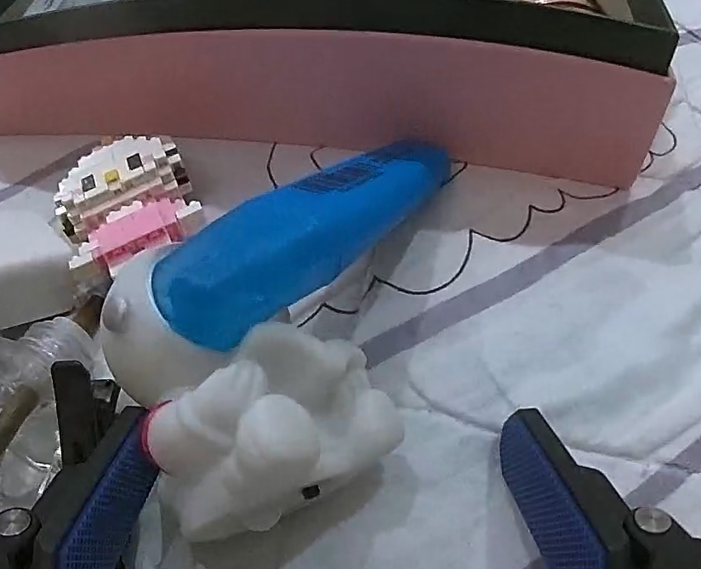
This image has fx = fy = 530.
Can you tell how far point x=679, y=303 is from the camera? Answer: roughly 5.0 in
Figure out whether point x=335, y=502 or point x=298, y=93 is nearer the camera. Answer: point x=335, y=502
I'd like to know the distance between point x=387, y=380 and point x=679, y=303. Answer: roughly 3.4 in
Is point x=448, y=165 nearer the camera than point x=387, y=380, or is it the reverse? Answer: point x=387, y=380
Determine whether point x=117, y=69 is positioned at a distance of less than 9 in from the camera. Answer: yes
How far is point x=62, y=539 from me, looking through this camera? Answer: roughly 2.6 in
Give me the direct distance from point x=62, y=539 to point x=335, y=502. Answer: roughly 2.5 in
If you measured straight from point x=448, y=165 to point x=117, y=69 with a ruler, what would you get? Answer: roughly 4.5 in
